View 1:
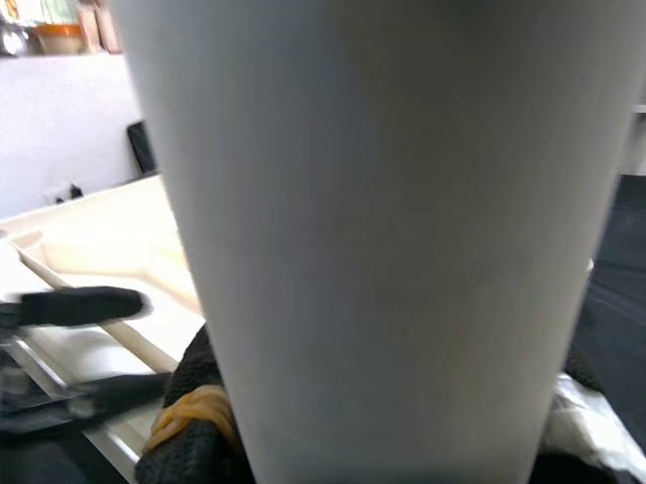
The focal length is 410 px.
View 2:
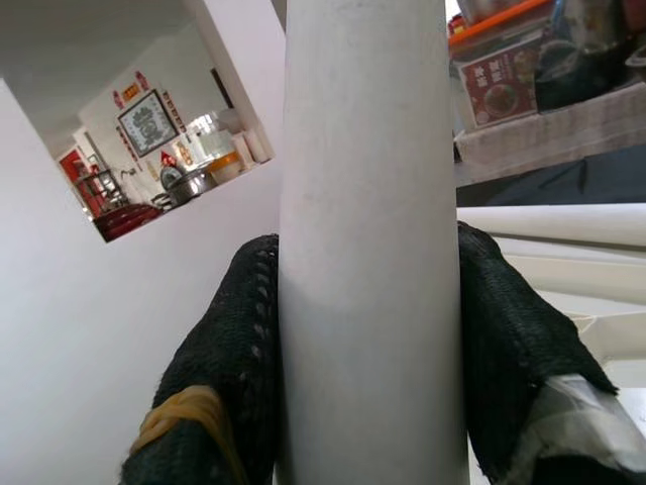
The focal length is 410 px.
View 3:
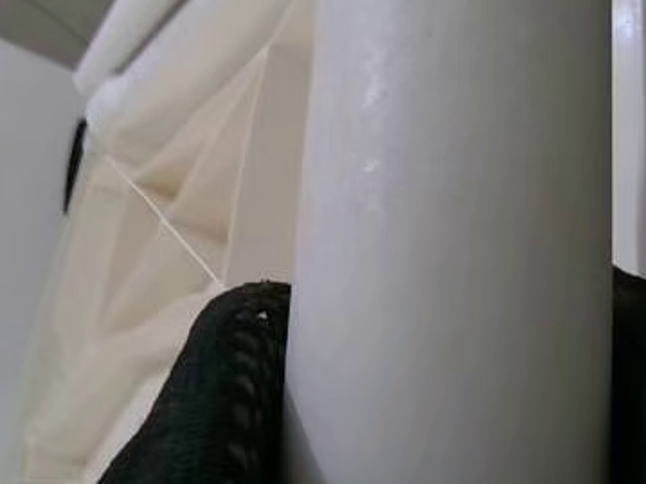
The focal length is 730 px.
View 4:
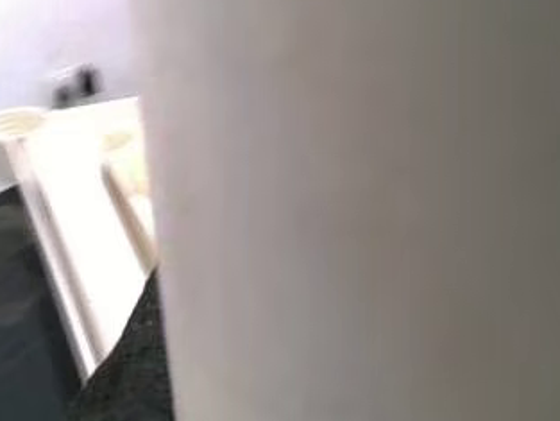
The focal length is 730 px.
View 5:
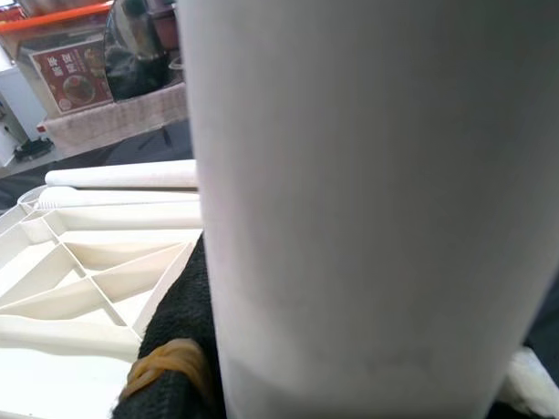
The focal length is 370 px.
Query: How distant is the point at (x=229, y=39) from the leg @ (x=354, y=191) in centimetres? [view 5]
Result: ~2.3 centimetres
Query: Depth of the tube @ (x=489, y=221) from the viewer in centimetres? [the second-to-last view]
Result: It's about 5.6 centimetres away.
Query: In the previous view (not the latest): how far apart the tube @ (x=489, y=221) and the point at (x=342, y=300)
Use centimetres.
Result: I'd say 1.3 centimetres.
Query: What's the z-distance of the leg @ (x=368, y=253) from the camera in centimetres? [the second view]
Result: Maybe 6.7 centimetres.
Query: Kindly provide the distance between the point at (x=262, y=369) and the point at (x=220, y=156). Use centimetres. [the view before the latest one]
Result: 1.9 centimetres
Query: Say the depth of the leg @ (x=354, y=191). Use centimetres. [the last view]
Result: It's about 4.4 centimetres away.
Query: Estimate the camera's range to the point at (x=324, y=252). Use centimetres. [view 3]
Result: Its depth is about 7.1 centimetres.
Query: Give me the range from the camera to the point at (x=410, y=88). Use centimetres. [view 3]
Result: 6.9 centimetres or so.
